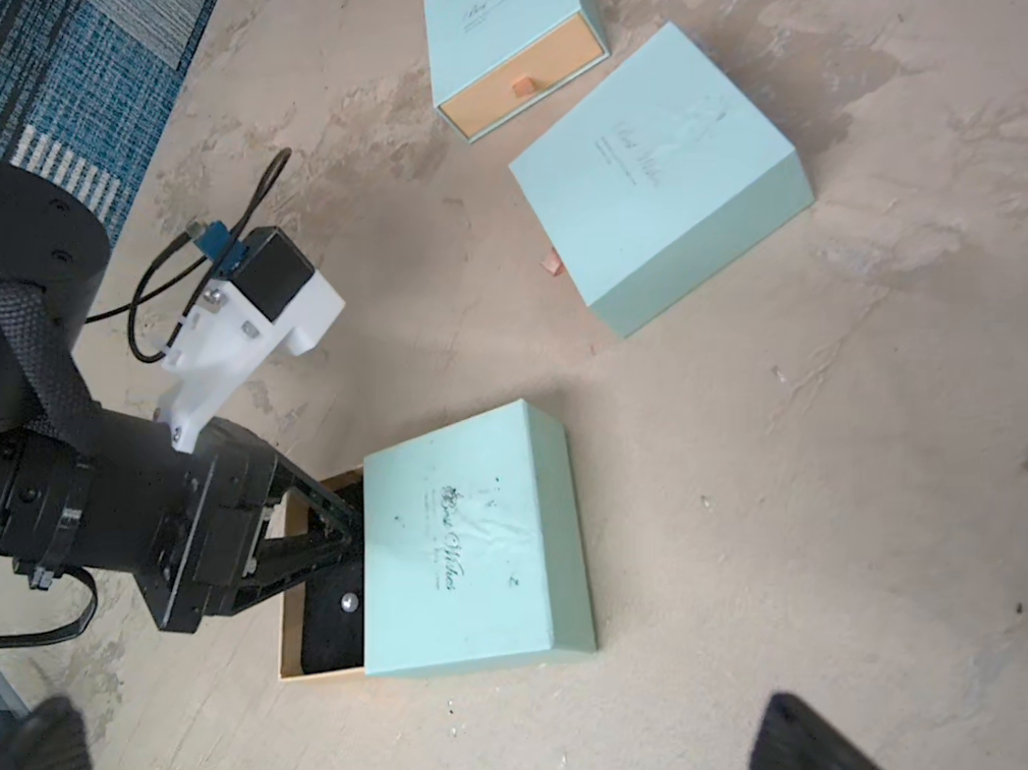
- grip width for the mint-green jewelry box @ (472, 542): 9.8 centimeters
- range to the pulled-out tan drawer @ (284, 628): 34.5 centimeters
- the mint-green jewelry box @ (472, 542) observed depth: 28.5 centimeters
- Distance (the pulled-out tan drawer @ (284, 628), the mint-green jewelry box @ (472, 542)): 12.1 centimeters
